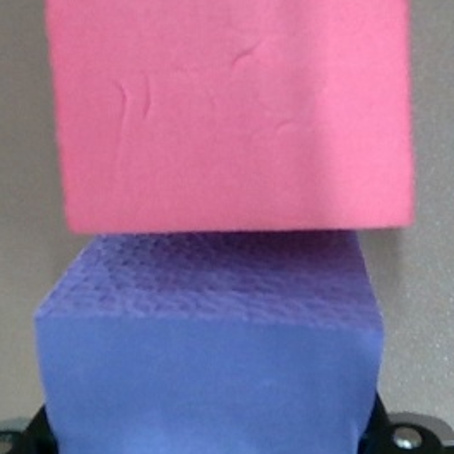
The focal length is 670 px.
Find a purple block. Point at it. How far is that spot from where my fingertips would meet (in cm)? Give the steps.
Where the fingertips would meet: pixel (220, 377), depth ≈ 16.4 cm
Purple block: pixel (212, 360), depth ≈ 10.9 cm
Ahead = object depth − fingertip depth = 10.9 − 16.4 = -5.5 cm
Right of the fingertips ≈ 0.2 cm
Down from the fingertips ≈ -2.3 cm
Total distance = √(ahead² + right² + down²) = √((-5.5)² + 0.2² + (-2.3)²) = 6.0 cm
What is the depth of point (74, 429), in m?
0.113
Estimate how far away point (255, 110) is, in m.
0.107
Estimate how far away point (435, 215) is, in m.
0.167
